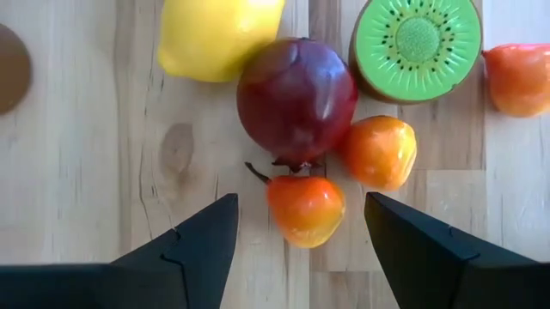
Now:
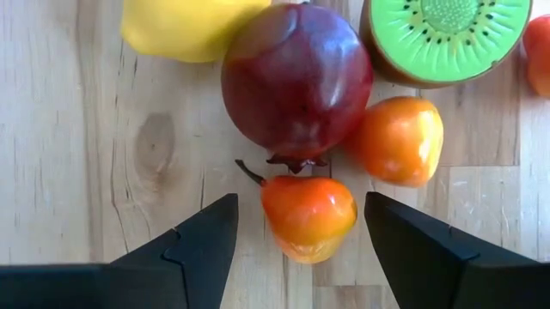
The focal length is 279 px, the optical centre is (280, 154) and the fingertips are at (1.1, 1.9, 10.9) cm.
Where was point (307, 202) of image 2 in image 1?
[305, 197]
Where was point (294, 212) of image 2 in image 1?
[294, 205]
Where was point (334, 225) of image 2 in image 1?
[327, 216]
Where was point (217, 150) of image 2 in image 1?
[229, 154]
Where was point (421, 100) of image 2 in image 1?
[398, 116]
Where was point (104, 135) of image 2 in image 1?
[134, 140]
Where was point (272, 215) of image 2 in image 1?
[275, 208]
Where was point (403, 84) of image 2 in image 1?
[383, 101]
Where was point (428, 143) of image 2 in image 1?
[402, 151]
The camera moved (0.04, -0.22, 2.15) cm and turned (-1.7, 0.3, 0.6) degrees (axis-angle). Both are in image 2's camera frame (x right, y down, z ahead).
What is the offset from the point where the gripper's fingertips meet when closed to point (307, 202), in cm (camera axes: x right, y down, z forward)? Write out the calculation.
In image 1: (305, 197)
Lens distortion: small
With the camera's turn undone = (305, 197) rotated by (1.7, -0.3, -0.6) degrees = (304, 188)
Disparity in y = 188 - 202 = -14 px
Pixels from centre = 188 - 154 = 34 px
Depth = (focal length * move down - pixels from centre * move ahead) / disparity = (279 * (-0.22) - 34 * 2.15) / (-14) = (-61.38 - 73.1) / (-14) = -134.48 / (-14) = 9.6 cm
Right of the camera = (x - centre x) * depth / focal length = (307 - 280) * 9.6 / 279 = 0.9 cm
Down from the camera = (y - centre y) * depth / focal length = (202 - 154) * 9.6 / 279 = 1.7 cm
Offset = (right, down, depth) - fingertips = (0.9, 1.7, 9.6) - (1.1, 1.9, 10.9) = (-0.2, -0.2, -1.3) cm
Between the fingers? yes
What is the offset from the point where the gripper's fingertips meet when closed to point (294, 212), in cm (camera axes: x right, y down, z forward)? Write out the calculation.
In image 1: (294, 205)
Lens distortion: small
With the camera's turn undone = (294, 205) rotated by (1.7, -0.3, -0.6) degrees = (293, 196)
Disparity in y = 196 - 212 = -16 px
Pixels from centre = 196 - 154 = 42 px
Depth = (focal length * move down - pixels from centre * move ahead) / disparity = (279 * (-0.22) - 42 * 2.15) / (-16) = (-61.38 - 90.3) / (-16) = -151.68 / (-16) = 9.5 cm
Right of the camera = (x - centre x) * depth / focal length = (294 - 280) * 9.5 / 279 = 0.5 cm
Down from the camera = (y - centre y) * depth / focal length = (212 - 154) * 9.5 / 279 = 2.0 cm
Offset = (right, down, depth) - fingertips = (0.5, 2.0, 9.5) - (1.1, 1.9, 10.9) = (-0.6, 0.1, -1.4) cm
Between the fingers? yes
